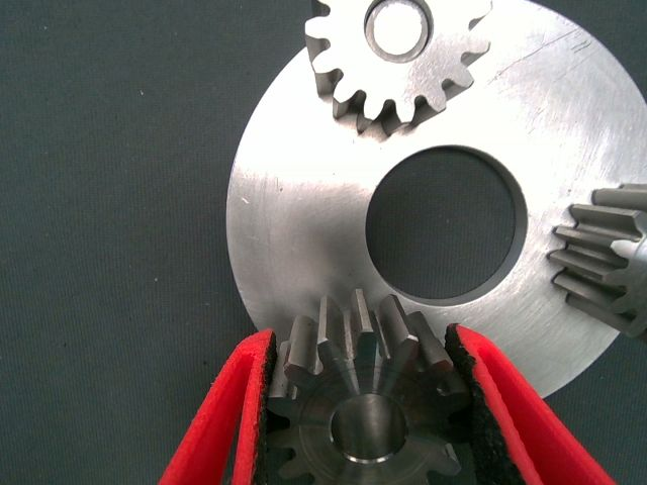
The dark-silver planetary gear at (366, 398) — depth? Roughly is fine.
8 cm
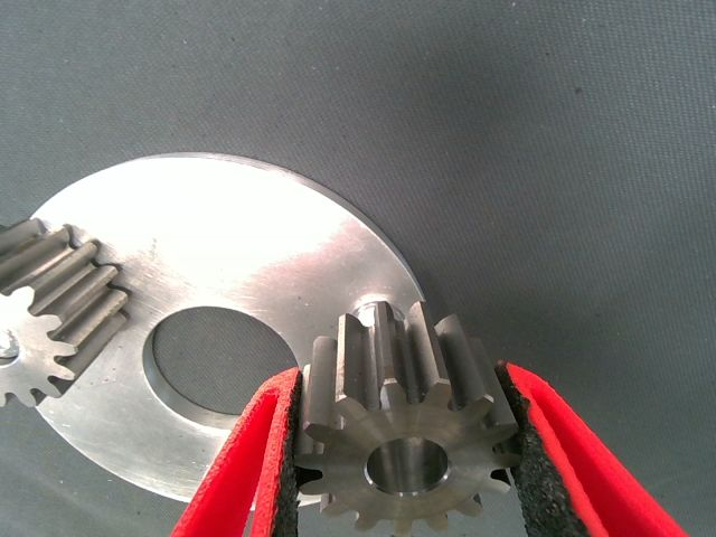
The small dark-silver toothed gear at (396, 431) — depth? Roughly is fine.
7 cm
